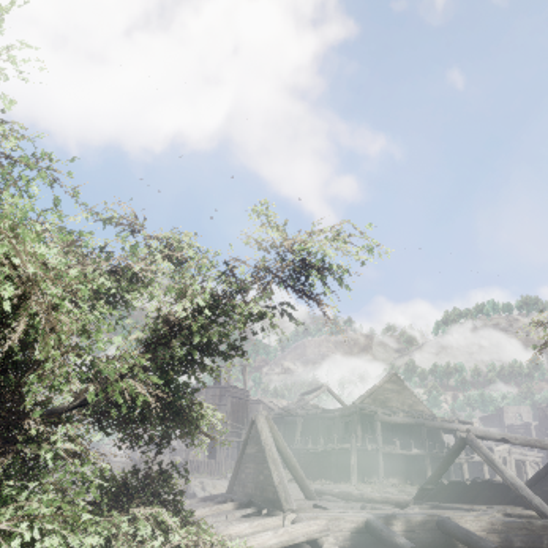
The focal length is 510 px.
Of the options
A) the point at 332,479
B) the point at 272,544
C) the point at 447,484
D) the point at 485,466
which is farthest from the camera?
the point at 485,466

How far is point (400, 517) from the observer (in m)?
14.6

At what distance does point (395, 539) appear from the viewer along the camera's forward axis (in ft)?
41.7

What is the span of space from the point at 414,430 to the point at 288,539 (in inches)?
1247

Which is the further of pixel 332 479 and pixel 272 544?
pixel 332 479

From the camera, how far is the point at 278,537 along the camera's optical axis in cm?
1160

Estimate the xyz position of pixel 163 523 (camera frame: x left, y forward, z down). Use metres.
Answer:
(2.01, 9.13, 4.62)

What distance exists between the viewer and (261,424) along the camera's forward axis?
1847 cm

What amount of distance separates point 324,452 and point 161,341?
32.9 meters

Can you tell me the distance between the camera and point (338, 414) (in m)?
39.5

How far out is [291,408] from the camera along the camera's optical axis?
156 feet

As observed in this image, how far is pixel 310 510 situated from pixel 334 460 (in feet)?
65.6

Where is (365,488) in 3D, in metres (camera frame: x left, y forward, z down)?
(-5.95, 32.24, 14.08)

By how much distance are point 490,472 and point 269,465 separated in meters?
34.8

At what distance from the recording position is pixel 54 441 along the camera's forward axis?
21.0 ft

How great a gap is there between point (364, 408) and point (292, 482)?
8.05 m

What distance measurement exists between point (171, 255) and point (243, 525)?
26.9ft

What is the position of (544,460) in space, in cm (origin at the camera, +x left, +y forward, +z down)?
(-4212, 7756, 2949)

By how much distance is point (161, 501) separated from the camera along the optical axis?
10080 millimetres

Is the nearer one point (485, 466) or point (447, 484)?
point (447, 484)

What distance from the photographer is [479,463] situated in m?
44.3

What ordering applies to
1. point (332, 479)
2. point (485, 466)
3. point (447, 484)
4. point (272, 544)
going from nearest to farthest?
point (272, 544)
point (447, 484)
point (332, 479)
point (485, 466)
